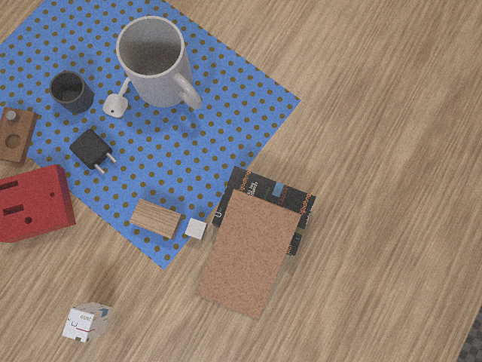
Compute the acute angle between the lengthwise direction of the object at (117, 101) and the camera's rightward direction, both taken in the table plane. Around 67 degrees.
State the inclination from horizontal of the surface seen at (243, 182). Around 0 degrees.
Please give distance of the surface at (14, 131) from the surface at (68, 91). Around 0.08 meters.
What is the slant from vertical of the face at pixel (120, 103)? Around 90 degrees.
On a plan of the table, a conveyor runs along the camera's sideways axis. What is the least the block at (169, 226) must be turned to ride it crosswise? Around 70 degrees.
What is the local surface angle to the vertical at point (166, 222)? Around 90 degrees.
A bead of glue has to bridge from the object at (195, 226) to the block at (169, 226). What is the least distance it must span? Around 0.01 meters.
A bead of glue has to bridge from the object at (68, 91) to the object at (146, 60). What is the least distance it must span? Around 0.05 meters.
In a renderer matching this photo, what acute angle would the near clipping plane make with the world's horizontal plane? Around 11 degrees.
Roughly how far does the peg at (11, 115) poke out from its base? Around 0.01 meters.
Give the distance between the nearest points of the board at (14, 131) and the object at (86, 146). Around 0.06 meters.
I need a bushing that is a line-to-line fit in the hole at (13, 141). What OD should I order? Around 0.02 meters.
